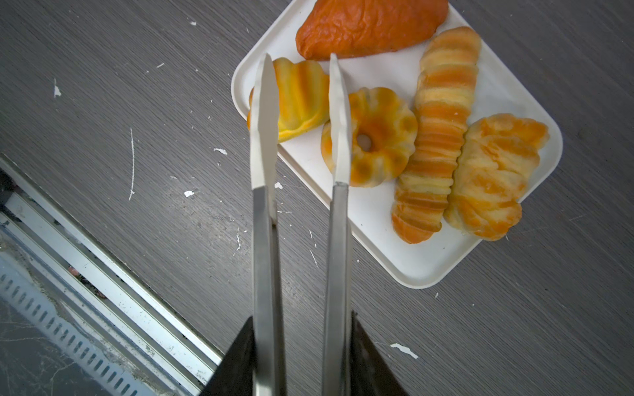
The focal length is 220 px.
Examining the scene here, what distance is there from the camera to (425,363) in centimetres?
26.1

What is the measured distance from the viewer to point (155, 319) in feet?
0.891

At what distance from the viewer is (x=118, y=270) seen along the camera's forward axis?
269 mm

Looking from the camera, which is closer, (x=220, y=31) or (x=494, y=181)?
(x=494, y=181)

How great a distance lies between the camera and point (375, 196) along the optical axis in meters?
0.248

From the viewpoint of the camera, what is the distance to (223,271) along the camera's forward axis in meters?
0.264

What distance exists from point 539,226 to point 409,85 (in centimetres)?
20.4

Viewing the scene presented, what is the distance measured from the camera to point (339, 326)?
7.9 centimetres

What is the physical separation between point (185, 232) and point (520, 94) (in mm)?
391

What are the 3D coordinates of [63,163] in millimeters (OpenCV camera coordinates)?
(-285, -42, 265)

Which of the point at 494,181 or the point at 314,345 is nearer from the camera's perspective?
the point at 494,181

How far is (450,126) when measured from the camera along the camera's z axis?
0.686ft

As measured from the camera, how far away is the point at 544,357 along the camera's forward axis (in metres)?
0.255

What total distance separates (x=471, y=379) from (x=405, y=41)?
1.172 ft

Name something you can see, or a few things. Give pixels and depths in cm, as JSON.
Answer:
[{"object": "white tray", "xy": [411, 268], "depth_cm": 25.2}, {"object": "fake bread", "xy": [436, 137], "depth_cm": 21.0}]

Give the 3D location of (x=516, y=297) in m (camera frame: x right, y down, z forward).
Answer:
(0.243, 0.103, 0.252)

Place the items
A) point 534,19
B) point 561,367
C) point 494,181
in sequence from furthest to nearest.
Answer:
point 561,367, point 534,19, point 494,181

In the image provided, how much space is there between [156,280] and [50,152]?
7.54 inches
